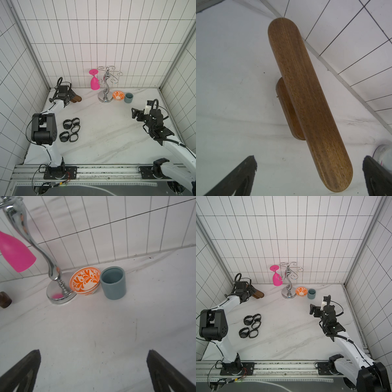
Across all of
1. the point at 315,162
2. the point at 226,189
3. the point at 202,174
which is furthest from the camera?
the point at 202,174

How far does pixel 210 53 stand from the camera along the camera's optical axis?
0.681ft

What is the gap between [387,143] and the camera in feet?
1.05

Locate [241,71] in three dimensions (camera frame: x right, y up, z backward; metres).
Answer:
(-0.096, 0.047, -0.218)

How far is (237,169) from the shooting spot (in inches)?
3.19

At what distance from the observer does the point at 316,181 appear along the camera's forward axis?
21.8cm

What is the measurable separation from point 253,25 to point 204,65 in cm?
12.4

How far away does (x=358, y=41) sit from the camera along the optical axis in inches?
9.27

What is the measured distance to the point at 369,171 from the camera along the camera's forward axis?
0.08m

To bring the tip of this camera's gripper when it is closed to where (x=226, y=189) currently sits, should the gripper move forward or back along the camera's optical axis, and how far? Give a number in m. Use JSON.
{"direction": "back", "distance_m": 0.026}

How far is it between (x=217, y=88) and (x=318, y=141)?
7.15 inches

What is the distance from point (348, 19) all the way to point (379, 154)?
0.33m

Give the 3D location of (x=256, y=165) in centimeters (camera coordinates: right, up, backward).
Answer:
(-3.3, -5.8, -10.5)

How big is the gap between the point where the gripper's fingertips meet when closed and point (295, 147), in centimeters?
13.2

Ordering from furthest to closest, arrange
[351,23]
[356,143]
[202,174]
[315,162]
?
[356,143], [351,23], [202,174], [315,162]

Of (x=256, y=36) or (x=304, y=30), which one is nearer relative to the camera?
(x=256, y=36)

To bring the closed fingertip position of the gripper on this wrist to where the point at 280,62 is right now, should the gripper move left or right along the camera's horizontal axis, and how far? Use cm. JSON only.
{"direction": "left", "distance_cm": 3.0}

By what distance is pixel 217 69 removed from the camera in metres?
0.20

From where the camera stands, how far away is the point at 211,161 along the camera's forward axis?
0.17 metres

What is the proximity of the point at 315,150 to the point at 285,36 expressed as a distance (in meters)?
0.16

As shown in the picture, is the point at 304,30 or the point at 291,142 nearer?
the point at 291,142

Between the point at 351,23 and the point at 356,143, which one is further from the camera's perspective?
the point at 356,143

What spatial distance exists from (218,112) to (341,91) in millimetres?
282

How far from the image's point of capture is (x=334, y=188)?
0.466ft

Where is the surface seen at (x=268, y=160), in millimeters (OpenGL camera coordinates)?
(-43, -102, -198)

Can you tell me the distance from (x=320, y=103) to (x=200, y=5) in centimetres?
27.6

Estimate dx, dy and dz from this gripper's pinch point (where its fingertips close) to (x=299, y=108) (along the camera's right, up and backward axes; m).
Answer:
(-0.004, 0.037, -0.058)
